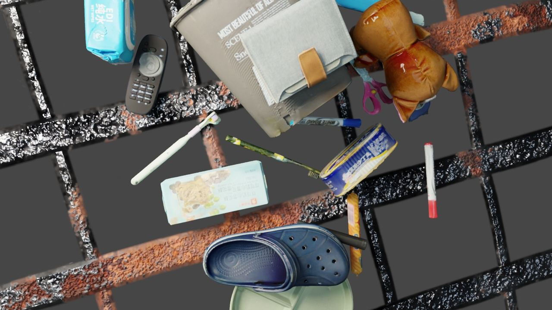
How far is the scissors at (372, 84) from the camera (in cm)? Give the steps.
Opposite edges: (354, 59), (372, 114)
True size across the view ≈ 10.8 cm
Apparent size = √((372 − 354)² + (114 − 59)²) = 58 px
Focal length ≈ 400 px
Depth = focal length × true size / apparent size = 400 × 10.8 / 58 = 74.5 cm
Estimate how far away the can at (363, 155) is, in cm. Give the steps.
Opposite edges: (327, 186), (389, 133)
True size across the view ≈ 14.5 cm
Apparent size = √((389 − 327)² + (186 − 133)²) = 82 px
Depth = focal length × true size / apparent size = 400 × 14.5 / 82 = 70.7 cm
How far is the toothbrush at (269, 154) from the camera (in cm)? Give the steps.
Opposite edges: (226, 136), (319, 176)
True size across the view ≈ 18.3 cm
Apparent size = √((319 − 226)² + (176 − 136)²) = 101 px
Depth = focal length × true size / apparent size = 400 × 18.3 / 101 = 72.5 cm
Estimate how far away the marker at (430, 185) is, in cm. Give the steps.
Opposite edges: (428, 142), (433, 218)
True size across the view ≈ 14.6 cm
Apparent size = √((433 − 428)² + (218 − 142)²) = 76 px
Depth = focal length × true size / apparent size = 400 × 14.6 / 76 = 76.8 cm
